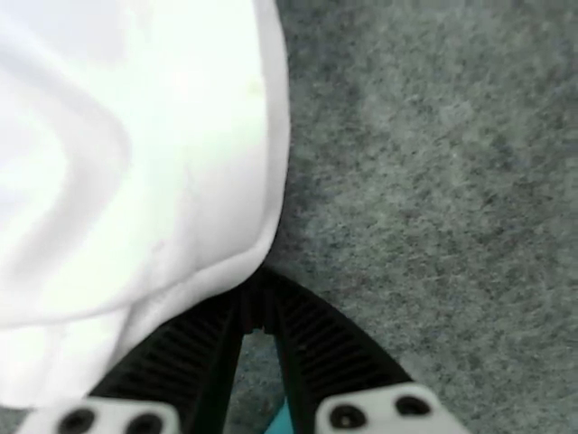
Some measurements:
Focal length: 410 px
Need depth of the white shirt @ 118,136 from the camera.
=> Close to 6.6 cm.
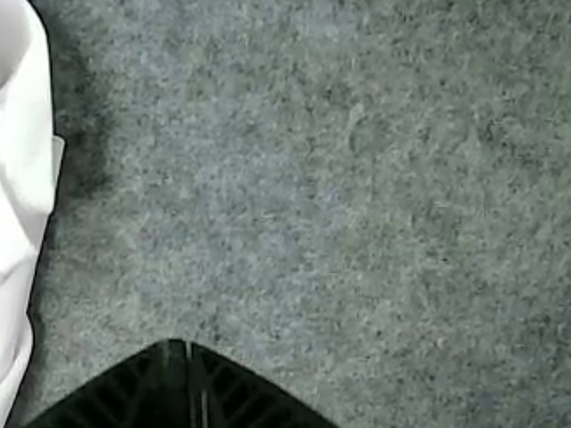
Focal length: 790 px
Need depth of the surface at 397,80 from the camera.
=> Close to 22.6 cm.
